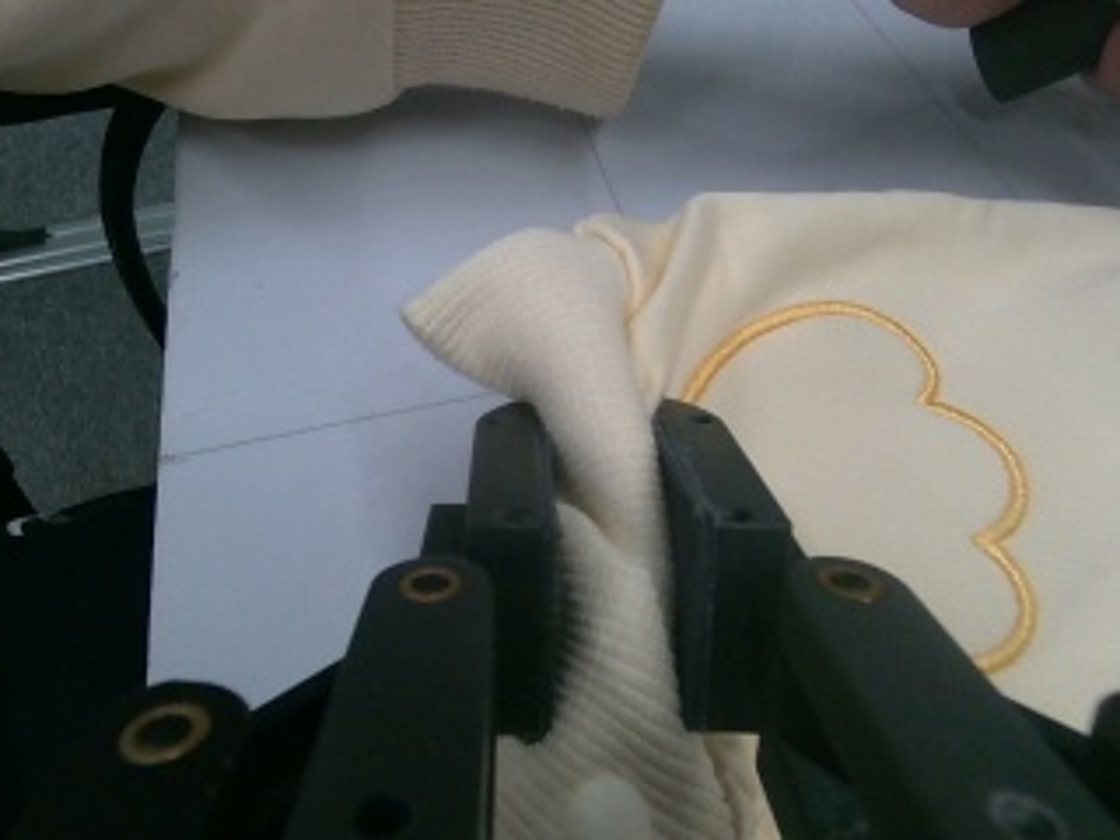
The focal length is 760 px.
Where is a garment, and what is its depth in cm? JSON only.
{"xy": [239, 61], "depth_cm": 17.3}
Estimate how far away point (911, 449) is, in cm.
11.6
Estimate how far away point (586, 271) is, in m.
0.098
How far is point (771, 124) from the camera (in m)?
0.201
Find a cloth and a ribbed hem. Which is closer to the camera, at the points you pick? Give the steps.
Cloth: at (985, 397), depth ≈ 12.7 cm
Ribbed hem: at (547, 50), depth ≈ 17.2 cm
Comparison: 12.7 < 17.2
Closer to the camera: cloth
